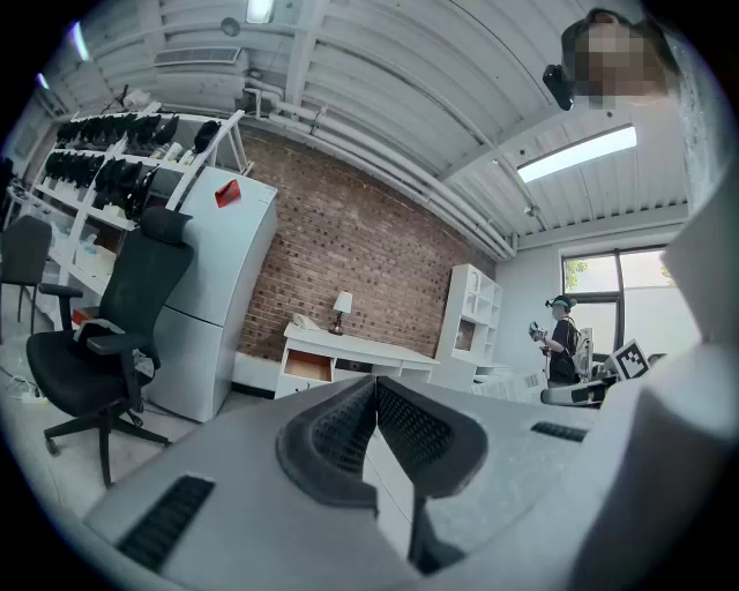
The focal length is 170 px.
sensor-to-point (233,321) distance: 0.9 m.
sensor-to-point (486,270) distance: 2.7 m.
sensor-to-point (265,363) distance: 1.3 m.
sensor-to-point (462,152) distance: 1.5 m.
sensor-to-point (273,268) distance: 1.4 m.
sensor-to-point (290,283) distance: 1.4 m.
